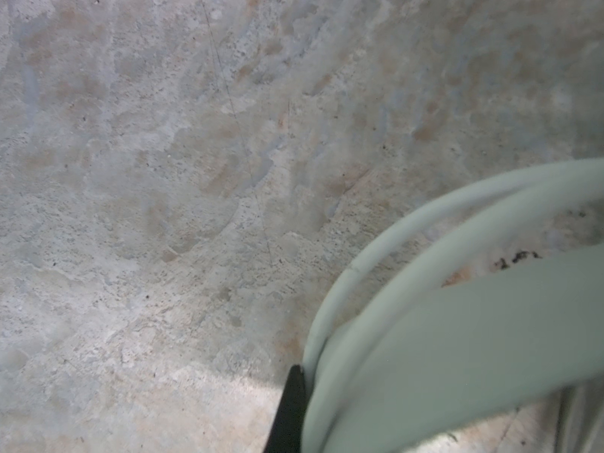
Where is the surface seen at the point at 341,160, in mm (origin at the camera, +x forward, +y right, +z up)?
(117, 18, 28)

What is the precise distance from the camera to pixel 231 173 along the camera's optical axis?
12.6 cm

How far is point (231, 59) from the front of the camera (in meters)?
0.128

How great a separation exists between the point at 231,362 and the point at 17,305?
131mm

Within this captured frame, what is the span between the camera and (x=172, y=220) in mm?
131

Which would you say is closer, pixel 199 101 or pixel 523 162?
pixel 523 162

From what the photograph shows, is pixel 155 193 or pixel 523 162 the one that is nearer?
pixel 523 162

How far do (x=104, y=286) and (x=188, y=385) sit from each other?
2.63 inches

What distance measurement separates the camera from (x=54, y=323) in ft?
0.465

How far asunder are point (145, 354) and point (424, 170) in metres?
0.160

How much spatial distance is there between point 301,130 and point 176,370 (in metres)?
0.128

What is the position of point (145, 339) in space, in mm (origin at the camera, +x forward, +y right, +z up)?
(132, -81, -55)

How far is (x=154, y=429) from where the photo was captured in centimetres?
13.0

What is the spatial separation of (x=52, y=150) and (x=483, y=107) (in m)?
0.219

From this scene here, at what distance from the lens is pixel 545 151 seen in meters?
0.103

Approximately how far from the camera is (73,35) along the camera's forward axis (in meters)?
0.144

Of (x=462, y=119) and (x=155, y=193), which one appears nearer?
(x=462, y=119)

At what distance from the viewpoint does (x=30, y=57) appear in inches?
5.86

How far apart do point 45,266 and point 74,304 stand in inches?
1.08

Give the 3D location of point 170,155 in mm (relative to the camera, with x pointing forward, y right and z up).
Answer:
(132, -67, 34)

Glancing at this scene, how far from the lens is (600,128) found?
0.329 ft
